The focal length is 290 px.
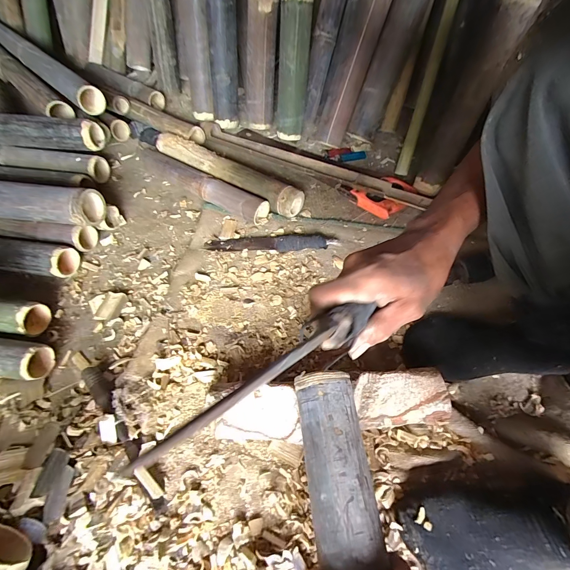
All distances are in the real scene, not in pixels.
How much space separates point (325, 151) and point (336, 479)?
72.4cm

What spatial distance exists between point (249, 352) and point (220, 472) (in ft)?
0.576

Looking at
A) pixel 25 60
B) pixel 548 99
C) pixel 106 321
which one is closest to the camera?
pixel 548 99

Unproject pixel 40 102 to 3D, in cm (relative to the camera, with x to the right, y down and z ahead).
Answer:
(-59.3, -44.2, 71.4)

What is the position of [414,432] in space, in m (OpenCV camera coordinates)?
(0.186, 0.212, 0.422)

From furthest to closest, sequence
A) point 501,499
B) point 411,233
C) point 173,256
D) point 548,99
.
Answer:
point 173,256
point 501,499
point 411,233
point 548,99

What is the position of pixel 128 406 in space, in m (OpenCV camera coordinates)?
(-0.237, 0.184, 0.446)

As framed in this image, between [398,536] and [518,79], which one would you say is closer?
[518,79]

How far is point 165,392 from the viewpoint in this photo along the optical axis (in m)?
0.469

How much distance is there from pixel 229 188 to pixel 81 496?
577 mm

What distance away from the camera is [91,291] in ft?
1.920

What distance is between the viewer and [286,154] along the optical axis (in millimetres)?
736

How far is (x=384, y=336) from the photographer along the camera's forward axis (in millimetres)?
261

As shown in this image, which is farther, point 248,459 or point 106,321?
point 106,321

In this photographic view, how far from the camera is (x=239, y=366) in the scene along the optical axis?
49.0cm

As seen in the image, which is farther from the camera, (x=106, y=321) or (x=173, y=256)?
(x=173, y=256)

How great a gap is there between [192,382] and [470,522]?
410 millimetres

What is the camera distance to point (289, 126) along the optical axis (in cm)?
76.0

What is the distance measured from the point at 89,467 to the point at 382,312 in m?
0.453

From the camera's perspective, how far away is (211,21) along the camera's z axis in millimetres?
678

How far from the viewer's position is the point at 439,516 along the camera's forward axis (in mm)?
355

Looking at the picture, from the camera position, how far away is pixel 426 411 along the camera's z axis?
0.387m

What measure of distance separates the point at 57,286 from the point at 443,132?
2.729 feet
